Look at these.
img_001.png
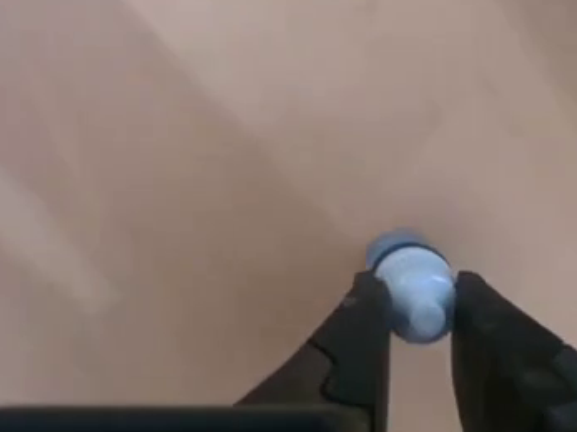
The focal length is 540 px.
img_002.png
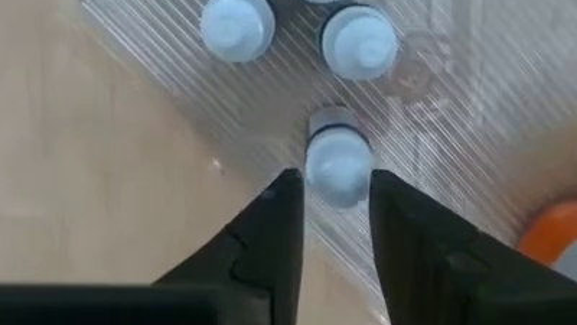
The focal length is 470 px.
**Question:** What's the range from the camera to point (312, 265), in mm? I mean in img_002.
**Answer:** 167 mm

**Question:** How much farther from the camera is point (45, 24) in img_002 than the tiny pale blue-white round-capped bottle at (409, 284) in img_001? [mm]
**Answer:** 41 mm

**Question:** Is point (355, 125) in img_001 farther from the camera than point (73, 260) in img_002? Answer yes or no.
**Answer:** no

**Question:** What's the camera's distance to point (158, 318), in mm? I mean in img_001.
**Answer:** 132 mm

